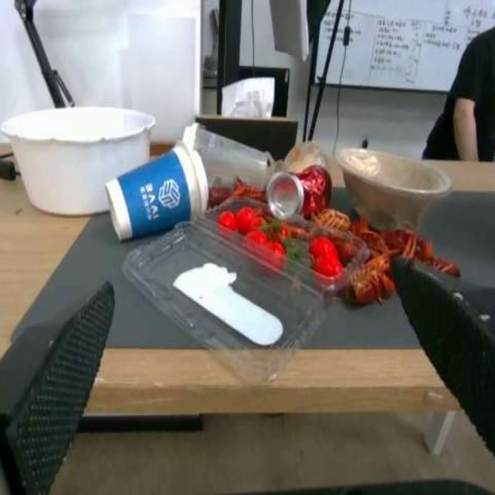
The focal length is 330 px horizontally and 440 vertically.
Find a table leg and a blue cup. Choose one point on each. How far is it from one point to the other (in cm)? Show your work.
Table leg: at (438, 427), depth ≈ 107.0 cm
Blue cup: at (163, 193), depth ≈ 40.9 cm
Offset in the image plane ≈ 89.8 cm
Depth offset = 107.0 - 40.9 = 66.1 cm
Straight-line distance = √(offset in the image plane² + depth offset²) = √(89.8² + 66.1²) = 111.5 cm
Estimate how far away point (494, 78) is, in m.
1.561
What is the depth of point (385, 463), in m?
1.066
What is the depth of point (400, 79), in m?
2.444
